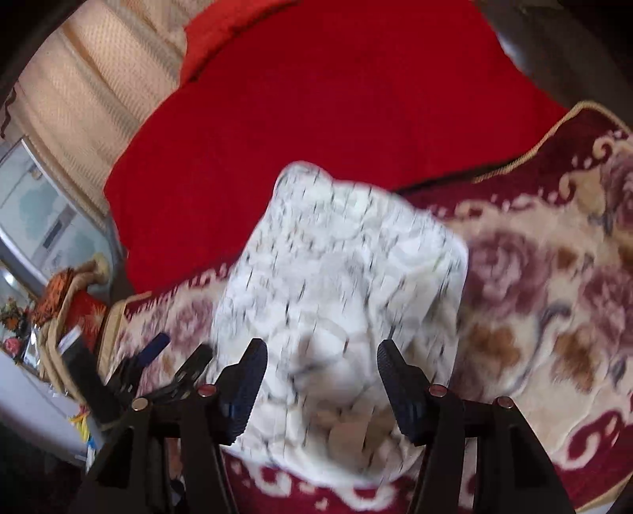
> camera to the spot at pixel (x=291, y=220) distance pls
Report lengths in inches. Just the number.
11.3
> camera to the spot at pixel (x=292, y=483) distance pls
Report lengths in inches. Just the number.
7.5
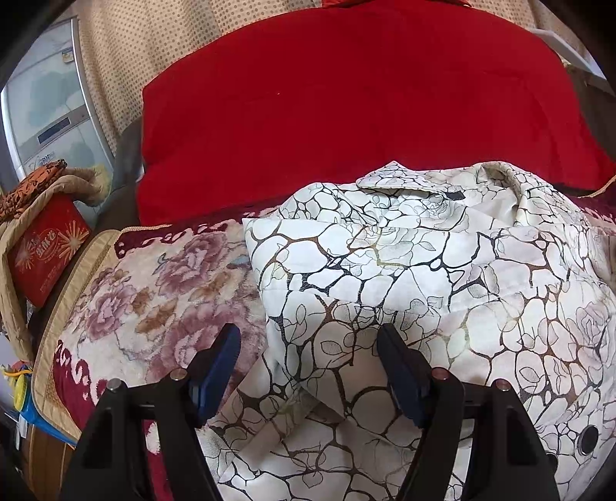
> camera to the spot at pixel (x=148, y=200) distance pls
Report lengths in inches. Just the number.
20.8
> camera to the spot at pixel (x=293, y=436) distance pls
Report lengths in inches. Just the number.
4.3
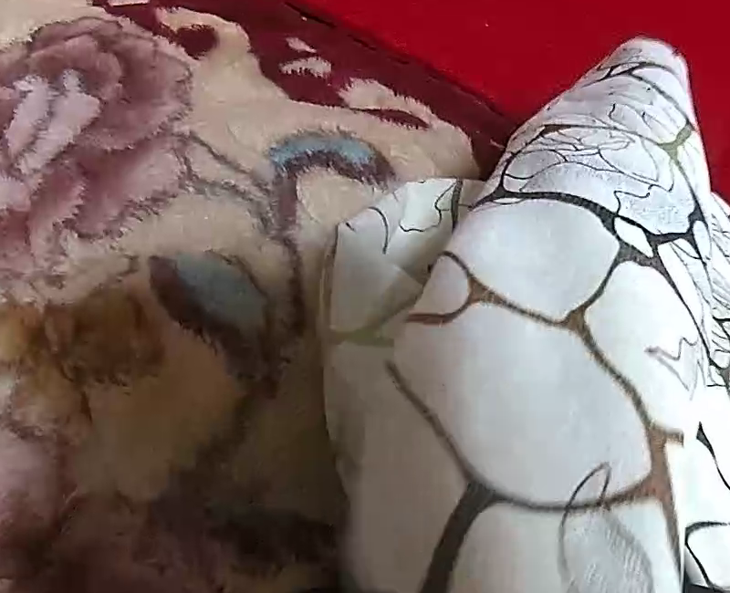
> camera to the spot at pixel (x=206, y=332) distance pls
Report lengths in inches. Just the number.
5.4
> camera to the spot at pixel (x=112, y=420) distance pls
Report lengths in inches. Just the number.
4.7
